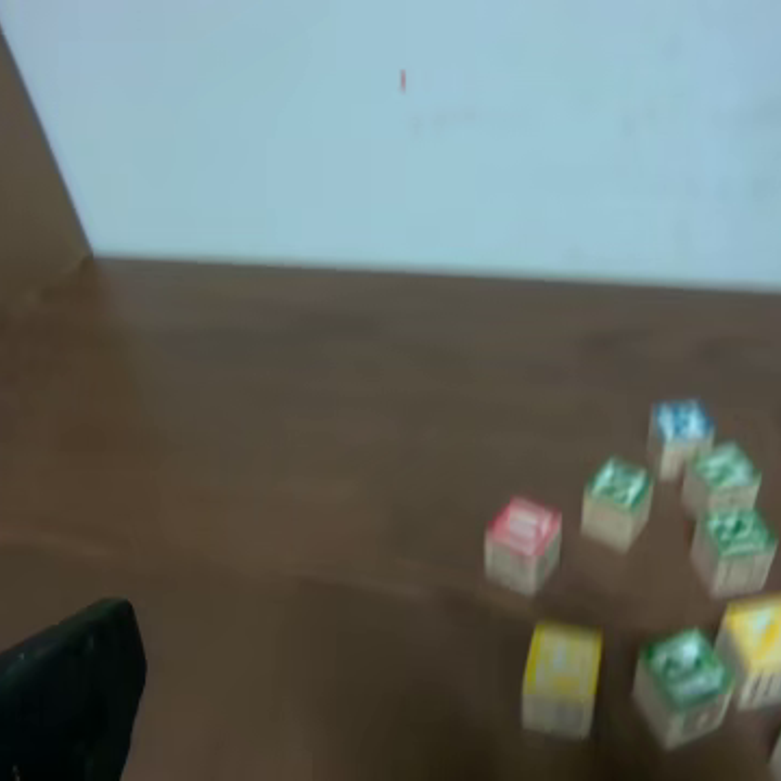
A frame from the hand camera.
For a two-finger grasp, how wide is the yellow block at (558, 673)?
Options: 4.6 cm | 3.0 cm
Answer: 3.0 cm
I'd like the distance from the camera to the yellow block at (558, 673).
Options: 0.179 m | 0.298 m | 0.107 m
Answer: 0.298 m
